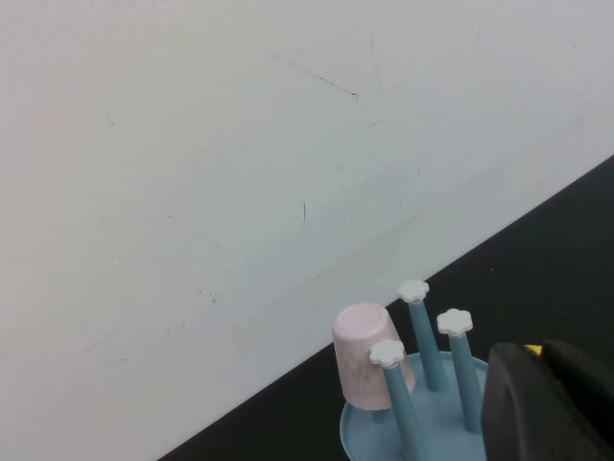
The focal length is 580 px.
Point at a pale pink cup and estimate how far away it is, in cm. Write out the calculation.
Location: (363, 324)
Opposite edges: (366, 303), (366, 409)
Apparent size = 409 − 303 = 106 px
Actual size ≈ 10.4 cm
Depth = focal length × actual size / apparent size = 580 × 10.4 / 106 = 56.9 cm
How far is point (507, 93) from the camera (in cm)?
82.8
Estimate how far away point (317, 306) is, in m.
0.753
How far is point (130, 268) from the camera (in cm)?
60.5
